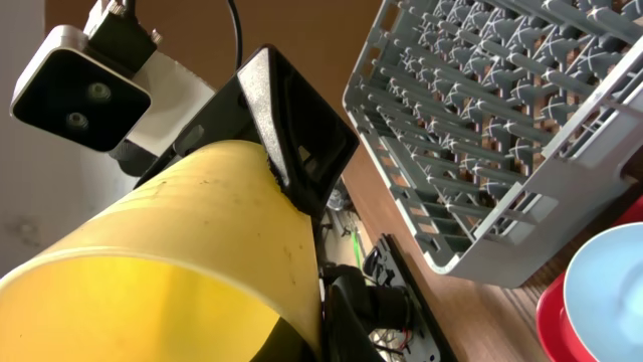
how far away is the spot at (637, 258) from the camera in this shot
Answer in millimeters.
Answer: 261
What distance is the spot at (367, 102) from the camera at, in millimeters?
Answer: 675
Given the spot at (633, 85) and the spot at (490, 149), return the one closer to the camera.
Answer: spot at (633, 85)
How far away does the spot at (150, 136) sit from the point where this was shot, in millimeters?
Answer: 231
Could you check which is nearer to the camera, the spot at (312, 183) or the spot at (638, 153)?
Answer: spot at (312, 183)
